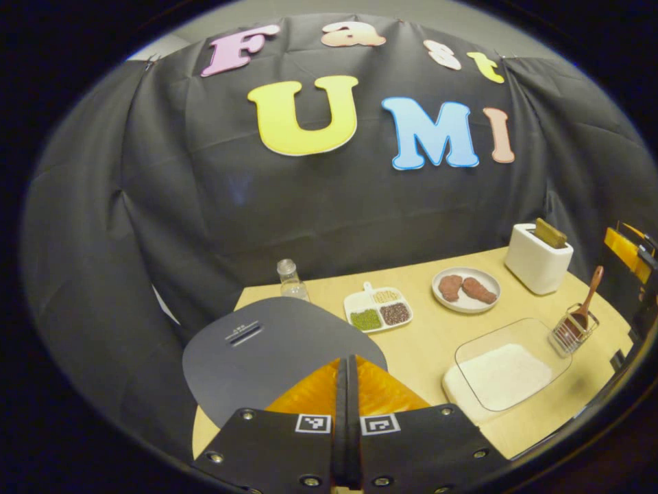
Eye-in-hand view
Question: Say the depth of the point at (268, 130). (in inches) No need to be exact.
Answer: The point at (268, 130) sits 22 inches from the camera.

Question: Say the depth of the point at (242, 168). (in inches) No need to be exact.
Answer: The point at (242, 168) sits 24 inches from the camera.

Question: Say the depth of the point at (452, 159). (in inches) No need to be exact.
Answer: The point at (452, 159) sits 26 inches from the camera.

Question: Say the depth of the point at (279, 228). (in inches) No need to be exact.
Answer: The point at (279, 228) sits 27 inches from the camera.

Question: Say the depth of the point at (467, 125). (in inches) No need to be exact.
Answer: The point at (467, 125) sits 23 inches from the camera.

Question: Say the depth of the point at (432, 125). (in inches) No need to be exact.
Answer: The point at (432, 125) sits 23 inches from the camera.

